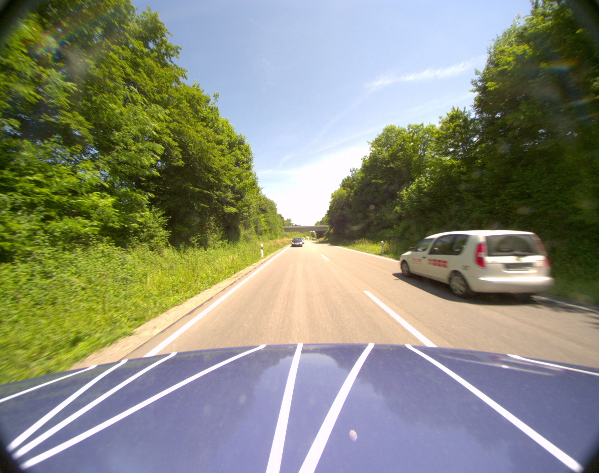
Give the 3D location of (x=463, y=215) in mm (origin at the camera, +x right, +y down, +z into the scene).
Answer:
(10790, -1572, 13920)

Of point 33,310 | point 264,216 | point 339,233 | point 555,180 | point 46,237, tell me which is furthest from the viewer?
point 339,233

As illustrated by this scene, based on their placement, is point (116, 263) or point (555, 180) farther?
point (555, 180)

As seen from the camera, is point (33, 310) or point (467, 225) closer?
point (33, 310)

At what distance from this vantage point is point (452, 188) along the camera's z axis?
15800mm

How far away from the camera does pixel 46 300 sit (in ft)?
14.9

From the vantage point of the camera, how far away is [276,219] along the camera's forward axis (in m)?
62.1

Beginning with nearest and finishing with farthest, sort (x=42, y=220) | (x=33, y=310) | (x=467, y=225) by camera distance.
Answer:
1. (x=33, y=310)
2. (x=42, y=220)
3. (x=467, y=225)

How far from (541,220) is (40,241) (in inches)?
755

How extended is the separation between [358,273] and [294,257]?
8499mm

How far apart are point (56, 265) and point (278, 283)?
6.10 metres

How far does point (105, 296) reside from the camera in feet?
19.2

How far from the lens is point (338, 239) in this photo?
56.1 meters

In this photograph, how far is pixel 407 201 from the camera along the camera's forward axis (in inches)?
932

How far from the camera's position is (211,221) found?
55.5ft

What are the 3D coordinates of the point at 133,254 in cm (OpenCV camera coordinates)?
(-732, 67, 924)

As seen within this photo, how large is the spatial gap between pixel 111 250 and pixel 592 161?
18625mm

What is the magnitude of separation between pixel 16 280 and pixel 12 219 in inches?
112

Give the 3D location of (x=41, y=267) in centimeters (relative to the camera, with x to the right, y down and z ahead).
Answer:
(-706, 78, 572)

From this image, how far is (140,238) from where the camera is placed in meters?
9.94

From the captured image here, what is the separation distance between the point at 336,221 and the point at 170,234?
49874mm

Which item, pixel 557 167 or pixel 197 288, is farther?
pixel 557 167

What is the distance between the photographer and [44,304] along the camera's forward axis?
15.0 ft
